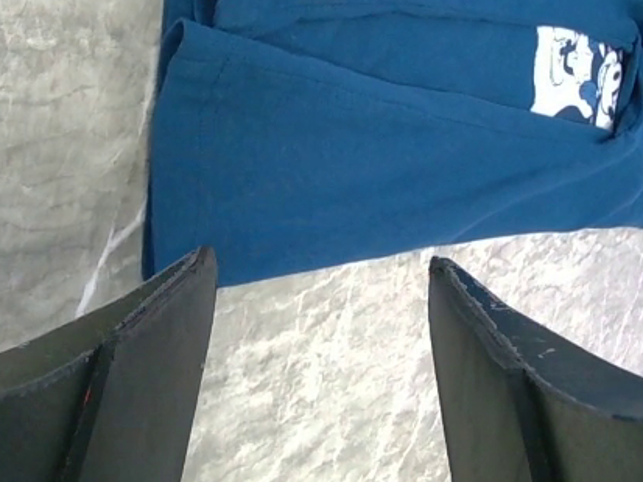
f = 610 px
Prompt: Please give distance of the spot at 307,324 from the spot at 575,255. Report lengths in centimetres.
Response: It comes to 27.6 centimetres.

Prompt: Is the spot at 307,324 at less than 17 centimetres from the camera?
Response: no

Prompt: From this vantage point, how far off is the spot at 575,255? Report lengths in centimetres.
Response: It's about 48.1 centimetres away.

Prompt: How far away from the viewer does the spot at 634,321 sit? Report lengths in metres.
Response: Estimated at 0.593 metres.

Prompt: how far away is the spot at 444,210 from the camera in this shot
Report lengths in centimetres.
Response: Approximately 34.6 centimetres.

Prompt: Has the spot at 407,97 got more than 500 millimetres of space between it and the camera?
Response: no

